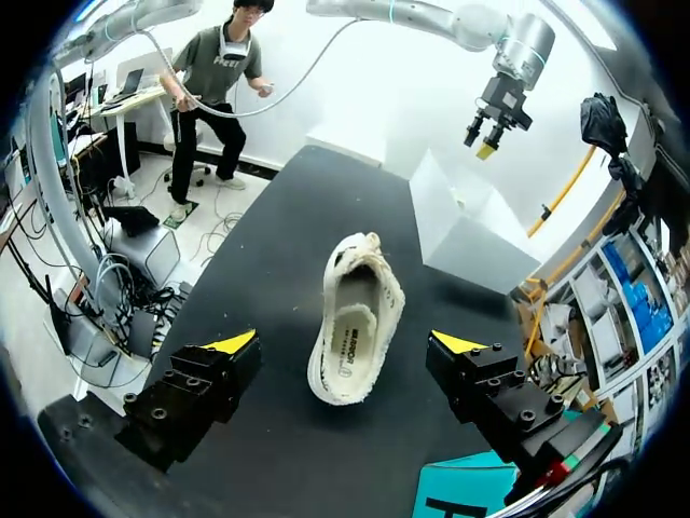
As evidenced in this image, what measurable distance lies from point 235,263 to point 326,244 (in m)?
0.163

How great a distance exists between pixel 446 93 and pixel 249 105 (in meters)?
1.362

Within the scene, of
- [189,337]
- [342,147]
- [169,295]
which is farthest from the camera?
[342,147]

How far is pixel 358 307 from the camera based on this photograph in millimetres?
255

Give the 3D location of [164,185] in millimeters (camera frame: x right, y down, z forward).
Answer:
(-1432, -560, 1294)

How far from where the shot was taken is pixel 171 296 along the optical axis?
2.580ft

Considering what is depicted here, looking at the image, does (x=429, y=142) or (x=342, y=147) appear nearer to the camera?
(x=342, y=147)

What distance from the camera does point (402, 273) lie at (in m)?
0.425

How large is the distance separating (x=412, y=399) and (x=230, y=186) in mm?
1764

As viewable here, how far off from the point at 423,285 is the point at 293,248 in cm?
25.0

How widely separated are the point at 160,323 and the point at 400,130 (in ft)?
5.661

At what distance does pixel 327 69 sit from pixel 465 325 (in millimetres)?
1526

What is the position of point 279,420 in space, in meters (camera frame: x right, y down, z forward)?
(-0.077, 0.187, 0.203)

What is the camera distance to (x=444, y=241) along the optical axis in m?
0.414

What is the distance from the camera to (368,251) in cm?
30.5

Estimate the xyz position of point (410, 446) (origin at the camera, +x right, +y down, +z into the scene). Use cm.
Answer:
(8.5, 25.4, 21.7)

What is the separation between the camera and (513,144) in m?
1.168

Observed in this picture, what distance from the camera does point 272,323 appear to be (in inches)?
11.09

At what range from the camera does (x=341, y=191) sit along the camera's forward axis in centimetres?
54.1

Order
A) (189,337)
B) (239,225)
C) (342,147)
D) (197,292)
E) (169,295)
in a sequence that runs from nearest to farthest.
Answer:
(189,337) < (197,292) < (239,225) < (169,295) < (342,147)

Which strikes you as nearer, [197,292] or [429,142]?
[197,292]

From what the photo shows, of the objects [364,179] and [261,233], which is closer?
[261,233]

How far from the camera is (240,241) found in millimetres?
350
